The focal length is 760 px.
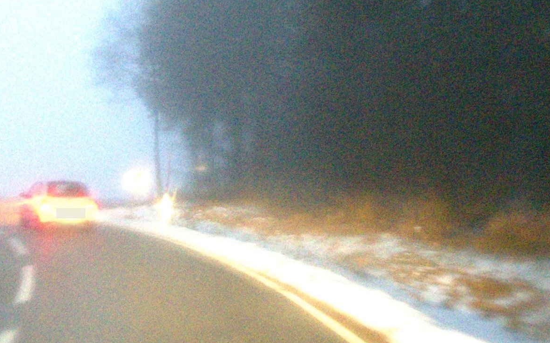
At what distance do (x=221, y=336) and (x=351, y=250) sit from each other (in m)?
9.74

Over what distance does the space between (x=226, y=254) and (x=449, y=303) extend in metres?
4.97

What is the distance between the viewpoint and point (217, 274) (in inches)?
462

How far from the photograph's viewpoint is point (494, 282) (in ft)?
37.1

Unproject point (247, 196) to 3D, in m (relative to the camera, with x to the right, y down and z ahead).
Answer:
(-1.38, 1.16, 37.29)

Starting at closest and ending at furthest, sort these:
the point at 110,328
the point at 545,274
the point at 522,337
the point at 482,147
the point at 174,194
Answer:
the point at 110,328, the point at 522,337, the point at 545,274, the point at 482,147, the point at 174,194

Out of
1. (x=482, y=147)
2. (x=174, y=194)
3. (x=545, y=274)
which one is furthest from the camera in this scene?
(x=174, y=194)

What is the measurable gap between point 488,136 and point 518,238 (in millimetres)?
2529

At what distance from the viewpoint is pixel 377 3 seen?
19153mm

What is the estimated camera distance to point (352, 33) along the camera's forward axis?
22036mm

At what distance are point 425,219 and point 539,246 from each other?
6047 mm

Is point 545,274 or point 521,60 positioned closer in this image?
point 545,274

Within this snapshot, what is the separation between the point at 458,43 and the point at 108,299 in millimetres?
9864

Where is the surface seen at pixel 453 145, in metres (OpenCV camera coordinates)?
(3.85, -0.53, 16.69)

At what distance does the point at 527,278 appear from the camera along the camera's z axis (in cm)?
1102

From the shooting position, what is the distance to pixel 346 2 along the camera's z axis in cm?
1908

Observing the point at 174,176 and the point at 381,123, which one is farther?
the point at 174,176

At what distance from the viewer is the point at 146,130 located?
81.8 ft

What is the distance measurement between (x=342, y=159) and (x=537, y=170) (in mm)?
8628

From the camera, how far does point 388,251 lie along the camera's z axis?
15544 millimetres

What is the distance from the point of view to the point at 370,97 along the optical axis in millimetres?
20204

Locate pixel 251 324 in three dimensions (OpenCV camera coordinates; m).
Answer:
(-0.24, 1.51, 7.85)
